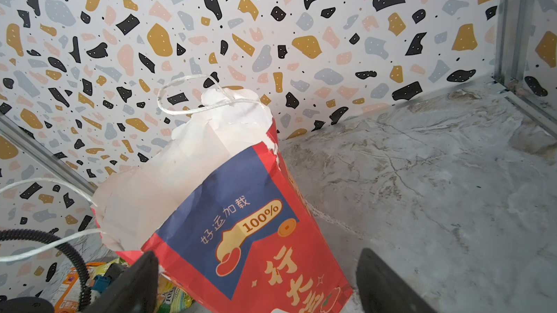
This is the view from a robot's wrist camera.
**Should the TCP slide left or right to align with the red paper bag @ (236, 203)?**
left

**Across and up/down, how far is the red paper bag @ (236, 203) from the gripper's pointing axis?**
left: 2cm, down: 5cm

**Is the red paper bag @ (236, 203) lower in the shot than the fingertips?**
no

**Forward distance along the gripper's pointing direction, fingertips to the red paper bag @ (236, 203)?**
8cm

